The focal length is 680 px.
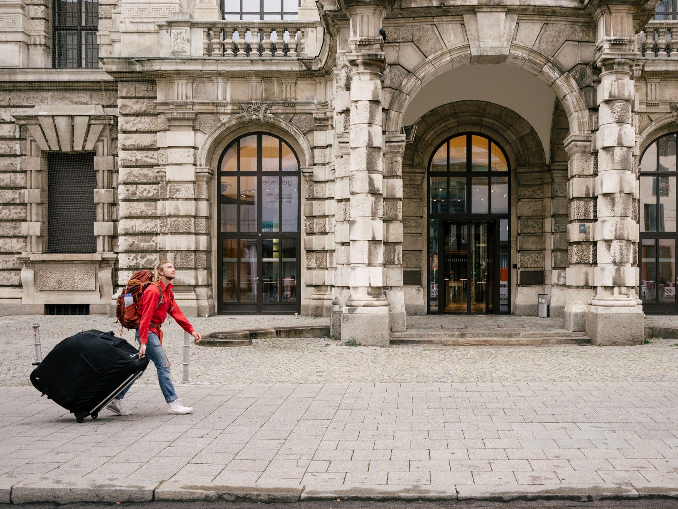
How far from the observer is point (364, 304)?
13.6 m

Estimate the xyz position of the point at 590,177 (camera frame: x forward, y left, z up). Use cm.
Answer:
(1408, -532, 163)

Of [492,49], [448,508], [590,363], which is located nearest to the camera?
[448,508]

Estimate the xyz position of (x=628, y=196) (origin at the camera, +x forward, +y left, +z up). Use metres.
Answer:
(13.20, -5.77, 1.15)

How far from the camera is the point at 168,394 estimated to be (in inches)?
313

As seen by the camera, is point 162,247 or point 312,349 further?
point 162,247

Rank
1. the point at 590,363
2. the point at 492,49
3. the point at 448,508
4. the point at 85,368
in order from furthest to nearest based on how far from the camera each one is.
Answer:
the point at 492,49 → the point at 590,363 → the point at 85,368 → the point at 448,508

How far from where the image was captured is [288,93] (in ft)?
60.9

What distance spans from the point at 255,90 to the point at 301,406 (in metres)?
12.3

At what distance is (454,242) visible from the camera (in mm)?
19438

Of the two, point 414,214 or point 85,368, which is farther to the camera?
point 414,214

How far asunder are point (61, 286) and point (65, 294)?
0.25 m

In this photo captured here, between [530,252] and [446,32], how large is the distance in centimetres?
729

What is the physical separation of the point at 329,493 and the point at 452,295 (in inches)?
574

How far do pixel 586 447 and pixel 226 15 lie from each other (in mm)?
16928

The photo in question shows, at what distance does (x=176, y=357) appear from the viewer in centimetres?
1234

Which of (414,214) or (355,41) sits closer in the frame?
(355,41)

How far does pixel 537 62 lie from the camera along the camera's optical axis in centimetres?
1382

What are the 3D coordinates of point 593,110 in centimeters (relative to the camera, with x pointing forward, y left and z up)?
(1383, -531, 301)

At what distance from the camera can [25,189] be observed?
20.4m

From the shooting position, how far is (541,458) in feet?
19.4

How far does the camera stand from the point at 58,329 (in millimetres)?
16561

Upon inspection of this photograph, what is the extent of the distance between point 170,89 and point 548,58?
33.2ft
